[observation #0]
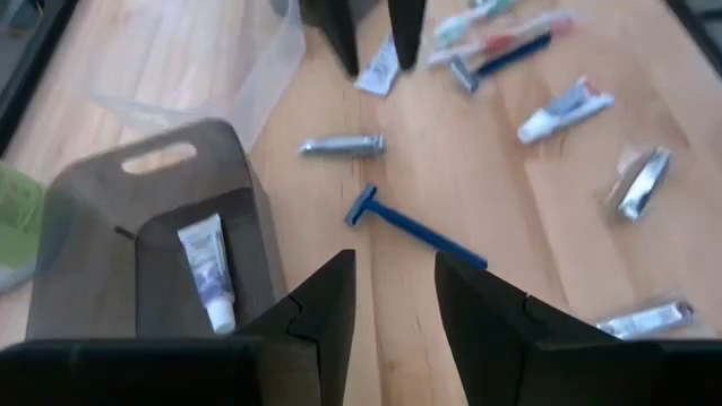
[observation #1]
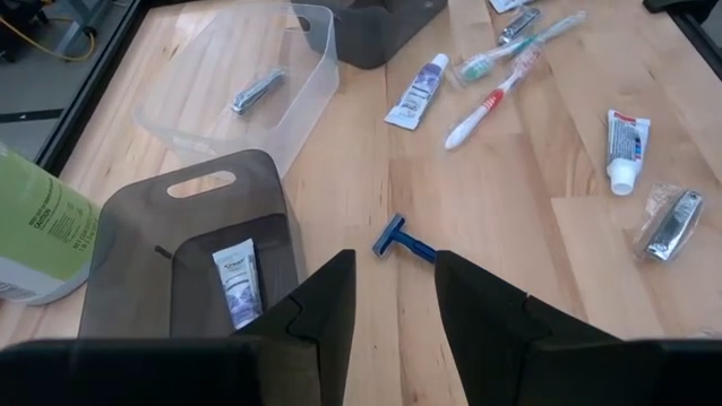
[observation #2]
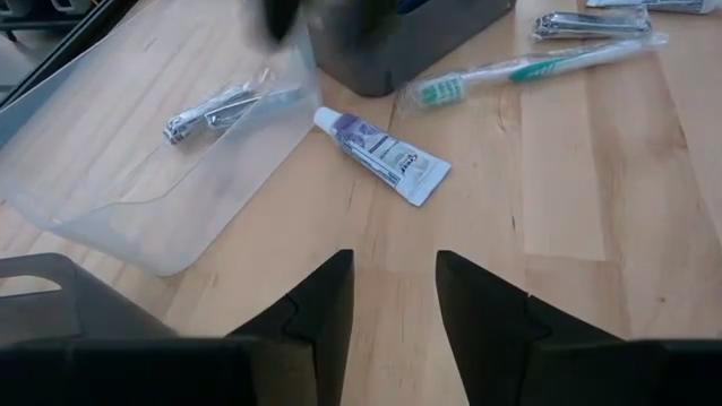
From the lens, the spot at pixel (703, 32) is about 10 inches away.
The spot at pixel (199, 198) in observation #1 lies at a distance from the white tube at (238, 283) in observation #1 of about 3 inches.
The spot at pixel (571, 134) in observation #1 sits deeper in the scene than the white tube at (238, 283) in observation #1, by 2 inches.
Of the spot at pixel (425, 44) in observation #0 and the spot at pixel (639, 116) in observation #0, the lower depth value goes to the spot at pixel (639, 116) in observation #0.
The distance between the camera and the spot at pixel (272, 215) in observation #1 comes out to 14 inches.
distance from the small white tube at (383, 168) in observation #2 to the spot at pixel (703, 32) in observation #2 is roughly 10 inches
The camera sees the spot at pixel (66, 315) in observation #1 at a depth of 13 inches.
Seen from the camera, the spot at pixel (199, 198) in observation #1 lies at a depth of 12 inches.
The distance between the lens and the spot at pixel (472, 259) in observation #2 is 8 inches.
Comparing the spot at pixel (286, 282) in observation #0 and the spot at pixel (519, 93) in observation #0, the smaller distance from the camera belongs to the spot at pixel (286, 282) in observation #0.
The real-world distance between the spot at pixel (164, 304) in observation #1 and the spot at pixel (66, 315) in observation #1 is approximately 4 inches.
